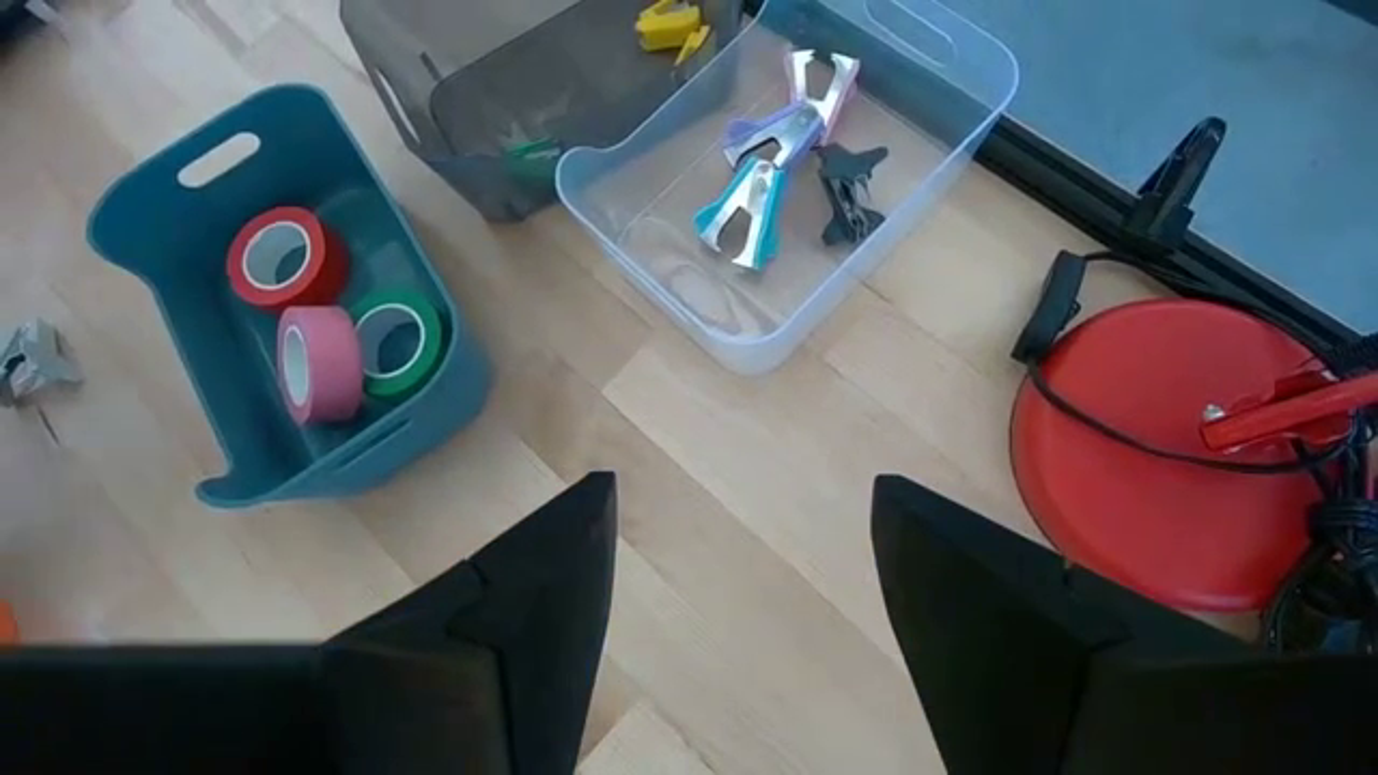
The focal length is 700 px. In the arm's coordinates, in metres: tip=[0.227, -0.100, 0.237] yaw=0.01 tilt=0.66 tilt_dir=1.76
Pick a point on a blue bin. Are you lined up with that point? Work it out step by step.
Blue bin: at (149, 237)
Going straight down, the gripper lands at: (777, 565)
Gap right in the picture ≈ -0.333 m
Gap up in the picture ≈ 0.173 m
Picture right, in the arm's axes = (cos(yaw), sin(yaw)) = (cos(0.01), sin(0.01)) = (1.000, 0.010)
Picture up, in the arm's axes = (-sin(yaw), cos(yaw)) = (-0.010, 1.000)
Move = gap right × picture right + gap up × picture up = -0.333 × (1.000, 0.010) + 0.173 × (-0.010, 1.000) = (-0.335, 0.170) m
Target = tip + move = (0.227, -0.100) + (-0.335, 0.170) = (-0.108, 0.070) m
Length of the move = √((-0.335)² + 0.170²) = 0.376 m
Lined up (within 0.02 m)? 0.376 ≥ 0.02, so no
